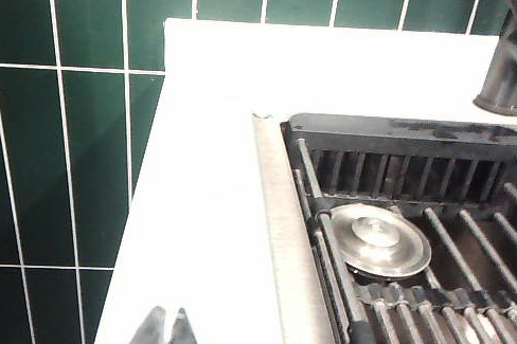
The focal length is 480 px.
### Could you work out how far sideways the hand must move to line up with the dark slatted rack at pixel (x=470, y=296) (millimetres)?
192 mm to the right

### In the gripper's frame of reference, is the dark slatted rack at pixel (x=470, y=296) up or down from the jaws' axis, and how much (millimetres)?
196 mm down

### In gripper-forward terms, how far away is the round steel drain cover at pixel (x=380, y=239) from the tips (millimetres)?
226 mm

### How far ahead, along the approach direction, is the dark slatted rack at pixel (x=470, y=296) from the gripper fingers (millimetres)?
186 mm

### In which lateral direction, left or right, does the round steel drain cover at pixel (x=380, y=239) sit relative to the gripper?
right

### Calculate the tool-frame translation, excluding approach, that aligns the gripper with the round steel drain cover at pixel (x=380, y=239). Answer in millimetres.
136 mm to the right and 178 mm down

